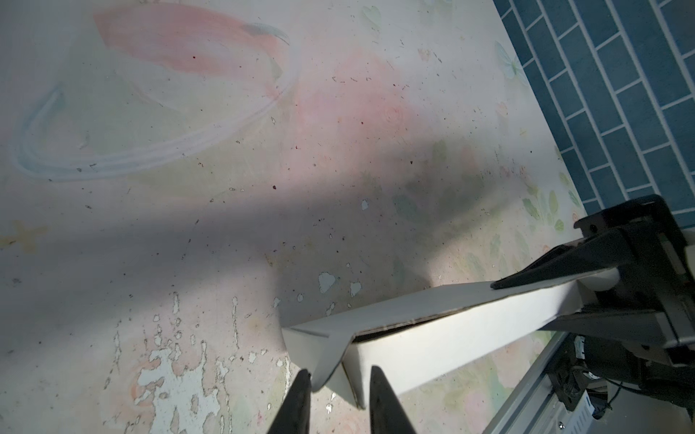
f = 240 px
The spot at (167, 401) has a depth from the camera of 18.9 cm.
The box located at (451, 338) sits 12.5 cm from the camera.
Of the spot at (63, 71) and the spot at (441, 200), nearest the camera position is the spot at (63, 71).
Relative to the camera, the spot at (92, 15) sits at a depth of 22.1 cm.
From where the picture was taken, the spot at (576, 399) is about 38.3 cm away.
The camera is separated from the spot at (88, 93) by 20.8 cm.
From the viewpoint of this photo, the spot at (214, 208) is 23.0 cm away.
